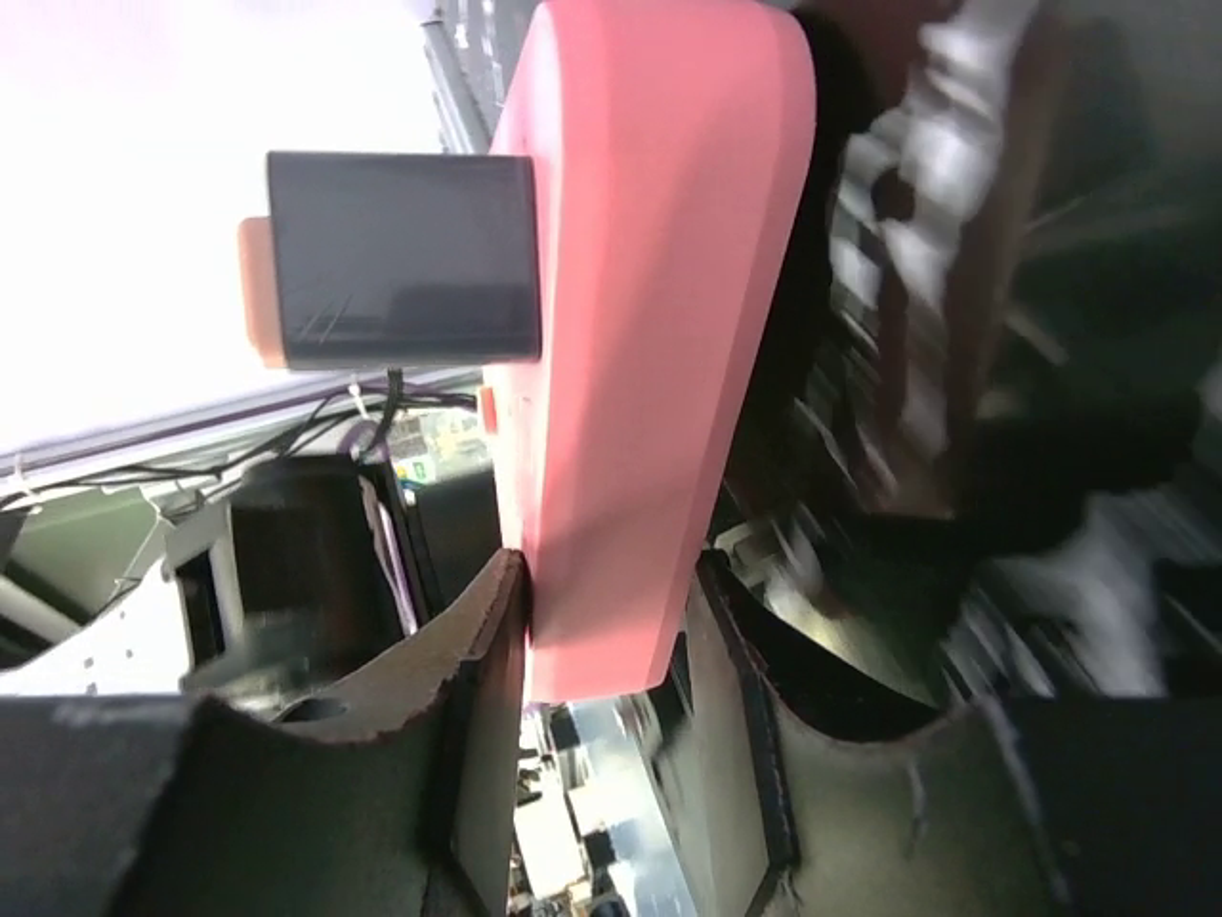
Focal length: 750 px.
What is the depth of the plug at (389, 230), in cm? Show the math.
True span ≈ 2.9 cm
Endpoints: (389, 153), (389, 367)
Span in the image = 367 − 153 = 214 px
Distance = focal length × true span / span in the image = 750 × 2.9 / 214 = 10.2 cm
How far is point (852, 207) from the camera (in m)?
0.091
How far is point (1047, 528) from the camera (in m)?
0.074
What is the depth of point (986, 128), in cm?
6.8
